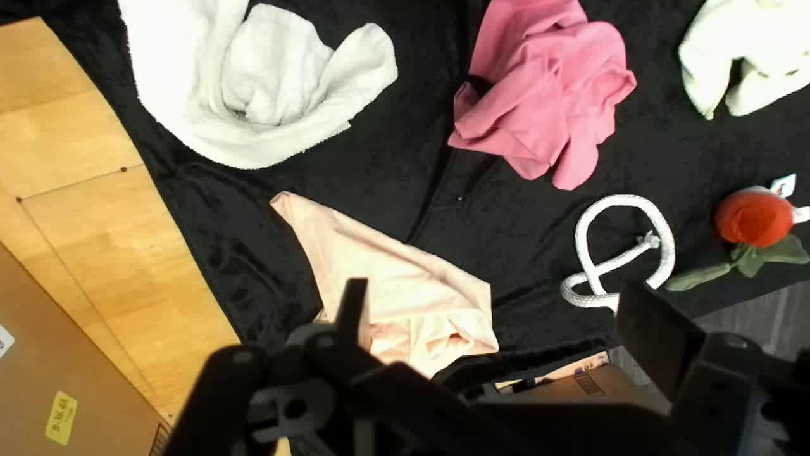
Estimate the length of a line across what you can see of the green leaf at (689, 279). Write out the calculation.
Actual size ≈ 9.8 cm
Edges: (665, 288), (731, 266)
Size in pixels = √((731 − 665)² + (288 − 266)²) = 70 px
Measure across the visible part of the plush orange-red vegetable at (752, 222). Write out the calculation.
Actual size ≈ 7.5 cm
Edges: (749, 244), (759, 188)
Size in pixels = √((759 − 749)² + (244 − 188)²) = 57 px
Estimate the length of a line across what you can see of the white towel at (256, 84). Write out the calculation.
Actual size ≈ 23.5 cm
Edges: (136, 84), (389, 84)
Size in pixels = 389 − 136 = 253 px
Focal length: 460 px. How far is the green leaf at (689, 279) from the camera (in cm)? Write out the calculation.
Depth = focal length × actual size / size in pixels = 460 × 9.8 / 70 = 64.4 cm
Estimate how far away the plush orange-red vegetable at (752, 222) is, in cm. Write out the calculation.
Depth = focal length × actual size / size in pixels = 460 × 7.5 / 57 = 60.5 cm
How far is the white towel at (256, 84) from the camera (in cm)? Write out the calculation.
Depth = focal length × actual size / size in pixels = 460 × 23.5 / 253 = 42.7 cm
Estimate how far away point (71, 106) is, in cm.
44.0
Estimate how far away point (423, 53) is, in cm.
48.2
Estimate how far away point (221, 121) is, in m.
0.44
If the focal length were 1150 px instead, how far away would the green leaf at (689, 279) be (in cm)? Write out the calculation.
Depth = focal length × actual size / size in pixels = 1150 × 9.8 / 70 = 161.0 cm
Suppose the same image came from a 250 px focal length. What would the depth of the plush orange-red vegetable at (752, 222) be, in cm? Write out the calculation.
Depth = focal length × actual size / size in pixels = 250 × 7.5 / 57 = 32.9 cm
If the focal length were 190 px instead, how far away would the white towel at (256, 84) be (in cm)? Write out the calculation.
Depth = focal length × actual size / size in pixels = 190 × 23.5 / 253 = 17.6 cm
